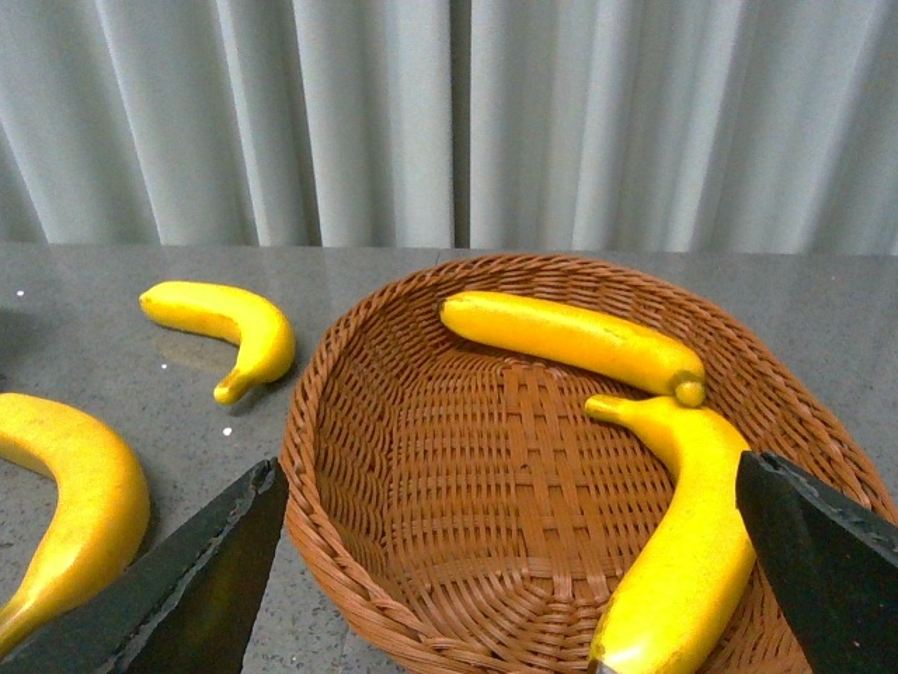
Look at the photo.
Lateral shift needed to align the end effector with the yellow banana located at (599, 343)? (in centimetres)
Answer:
8.8 to the right
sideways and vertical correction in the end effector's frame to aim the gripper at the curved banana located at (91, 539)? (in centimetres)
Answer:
16.3 to the left, then 12.4 down
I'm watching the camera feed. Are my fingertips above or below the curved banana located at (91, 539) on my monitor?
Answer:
above
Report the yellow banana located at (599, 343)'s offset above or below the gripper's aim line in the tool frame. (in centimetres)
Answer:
11.0 down
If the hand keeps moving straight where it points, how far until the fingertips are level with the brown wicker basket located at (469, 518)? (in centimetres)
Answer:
12.2
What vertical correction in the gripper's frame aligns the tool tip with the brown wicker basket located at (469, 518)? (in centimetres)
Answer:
14.6 down
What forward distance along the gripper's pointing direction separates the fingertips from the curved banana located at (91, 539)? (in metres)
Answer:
0.089
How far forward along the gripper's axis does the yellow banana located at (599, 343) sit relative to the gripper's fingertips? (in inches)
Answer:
9.3
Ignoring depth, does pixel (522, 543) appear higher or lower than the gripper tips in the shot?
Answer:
lower
